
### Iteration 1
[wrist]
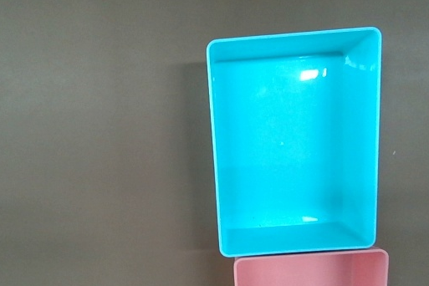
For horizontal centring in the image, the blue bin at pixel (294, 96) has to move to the left.

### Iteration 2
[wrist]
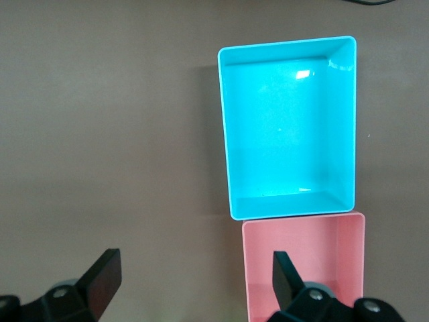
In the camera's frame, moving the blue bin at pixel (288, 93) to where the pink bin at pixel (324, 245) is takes 3.8 inches to the right, 13.6 inches down and 1.8 inches forward.
